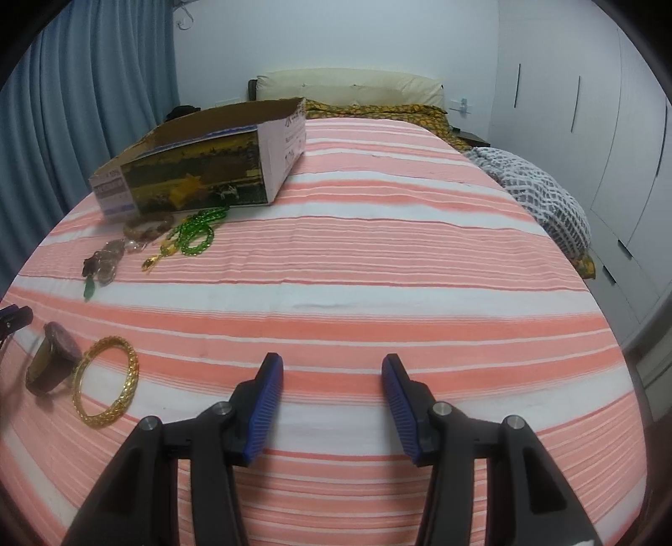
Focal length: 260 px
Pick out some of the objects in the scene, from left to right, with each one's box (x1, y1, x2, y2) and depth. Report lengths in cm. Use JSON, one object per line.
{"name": "cardboard box", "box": [89, 98, 306, 221], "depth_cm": 20.7}
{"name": "brown bracelet", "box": [123, 212, 174, 242], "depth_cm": 23.5}
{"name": "gold jewelry piece", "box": [142, 240, 178, 273], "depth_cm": 20.3}
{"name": "cream headboard", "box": [255, 68, 444, 108], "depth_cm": 166.5}

